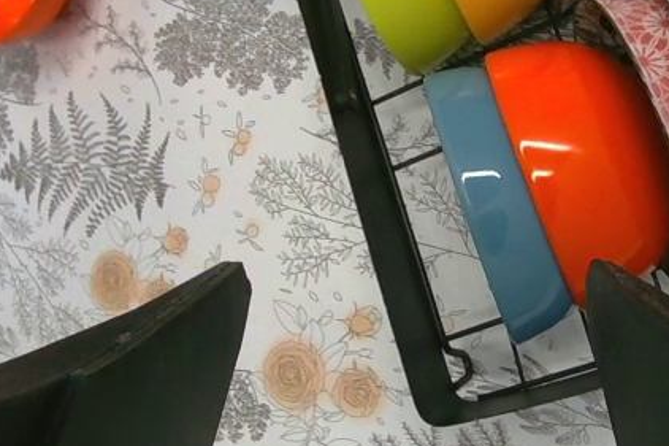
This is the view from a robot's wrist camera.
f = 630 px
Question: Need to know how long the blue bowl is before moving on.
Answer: About 4.0 inches.

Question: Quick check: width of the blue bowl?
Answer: About 0.9 inches.

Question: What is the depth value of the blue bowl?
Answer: About 8.1 inches.

